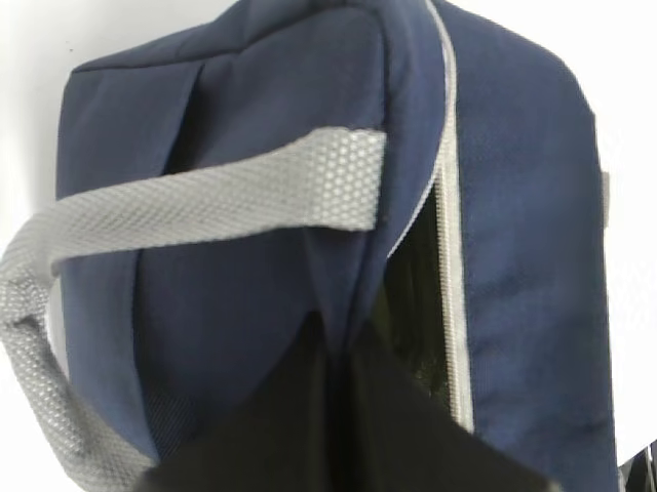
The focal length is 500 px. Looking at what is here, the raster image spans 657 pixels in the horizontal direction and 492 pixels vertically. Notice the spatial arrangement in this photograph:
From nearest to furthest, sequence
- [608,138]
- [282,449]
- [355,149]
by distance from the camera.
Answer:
[282,449] < [355,149] < [608,138]

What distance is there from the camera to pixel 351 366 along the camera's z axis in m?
0.093

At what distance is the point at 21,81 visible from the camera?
270 mm

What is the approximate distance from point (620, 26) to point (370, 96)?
0.491m

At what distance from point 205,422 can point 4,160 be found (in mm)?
212

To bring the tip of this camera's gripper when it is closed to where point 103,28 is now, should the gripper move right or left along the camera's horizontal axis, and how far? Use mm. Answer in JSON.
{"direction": "left", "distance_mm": 129}

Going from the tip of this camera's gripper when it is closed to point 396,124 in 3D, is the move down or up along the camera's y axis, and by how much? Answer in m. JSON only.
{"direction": "up", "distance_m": 0.052}

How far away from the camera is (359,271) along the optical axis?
100 millimetres

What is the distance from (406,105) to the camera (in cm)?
9.9

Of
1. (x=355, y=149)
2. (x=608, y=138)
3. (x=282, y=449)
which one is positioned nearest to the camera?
(x=282, y=449)

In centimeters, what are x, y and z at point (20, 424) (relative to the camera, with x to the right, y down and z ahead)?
(-16.8, 10.7, 27.7)

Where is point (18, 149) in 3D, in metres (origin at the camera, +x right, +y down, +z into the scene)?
(-0.164, -0.042, 0.271)

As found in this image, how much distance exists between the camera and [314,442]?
0.217 ft

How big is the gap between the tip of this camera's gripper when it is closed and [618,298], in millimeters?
477

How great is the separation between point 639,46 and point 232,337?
0.532 meters

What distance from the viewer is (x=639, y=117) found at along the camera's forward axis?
50.2 centimetres

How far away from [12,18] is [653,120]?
1.809ft

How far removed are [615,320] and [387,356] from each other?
0.493 metres

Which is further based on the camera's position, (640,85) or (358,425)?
(640,85)

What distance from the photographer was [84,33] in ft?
0.925

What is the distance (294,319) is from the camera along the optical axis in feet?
0.385

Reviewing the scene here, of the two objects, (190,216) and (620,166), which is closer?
(190,216)

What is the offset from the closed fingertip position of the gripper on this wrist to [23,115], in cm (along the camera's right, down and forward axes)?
(-16.5, -9.2, 15.1)

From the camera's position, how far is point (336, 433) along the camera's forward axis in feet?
0.311

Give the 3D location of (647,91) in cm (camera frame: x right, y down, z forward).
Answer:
(31.7, -13.6, 50.6)

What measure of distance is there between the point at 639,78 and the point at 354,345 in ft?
1.731

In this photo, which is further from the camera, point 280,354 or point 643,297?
point 643,297
